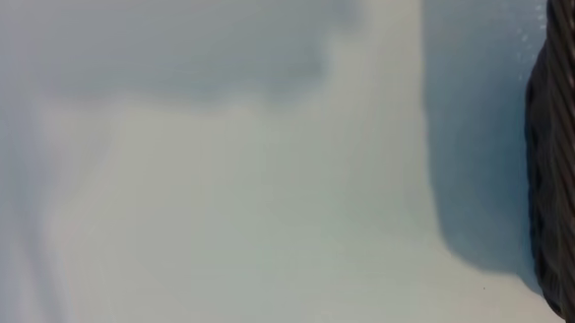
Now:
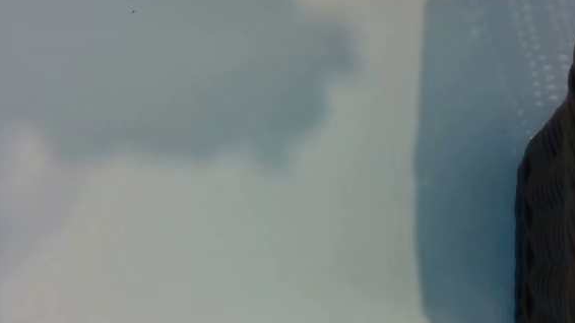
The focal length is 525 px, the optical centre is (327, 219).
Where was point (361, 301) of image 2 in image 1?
[381, 235]
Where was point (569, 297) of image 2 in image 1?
[558, 213]
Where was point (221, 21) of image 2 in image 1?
out of view
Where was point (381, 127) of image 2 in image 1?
[385, 70]
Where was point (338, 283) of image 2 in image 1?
[359, 222]
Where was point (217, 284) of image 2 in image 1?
[250, 233]
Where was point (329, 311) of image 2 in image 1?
[353, 247]
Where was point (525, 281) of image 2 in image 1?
[536, 202]
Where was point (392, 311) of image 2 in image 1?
[411, 242]
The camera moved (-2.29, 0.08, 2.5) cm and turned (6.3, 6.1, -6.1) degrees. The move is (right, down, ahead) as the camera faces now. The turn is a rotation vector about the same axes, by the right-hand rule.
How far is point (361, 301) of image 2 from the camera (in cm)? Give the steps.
Match in image 1: (381, 235)
Lens distortion: small
With the camera's turn undone = (381, 235) rotated by (-6.3, -6.1, 6.1) degrees = (320, 296)
Disparity in x = 320 - 361 = -41 px
Pixels from centre = 320 - 327 = -7 px
Depth = (focal length × move right - pixels from centre × move ahead) / disparity = (525 × (-2.29) - (-7) × 2.5) / (-41) = (-1202.25 - (-17.5)) / (-41) = -1184.75 / (-41) = 28.9 cm
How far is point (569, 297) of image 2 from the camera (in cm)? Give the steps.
Match in image 1: (558, 213)
Lens distortion: small
With the camera's turn undone = (558, 213) rotated by (-6.3, -6.1, 6.1) degrees = (492, 291)
Disparity in x = 492 - 569 = -77 px
Pixels from centre = 492 - 327 = 165 px
Depth = (focal length × move right - pixels from centre × move ahead) / disparity = (525 × (-2.29) - 165 × 2.5) / (-77) = (-1202.25 - 412.5) / (-77) = -1614.75 / (-77) = 21.0 cm
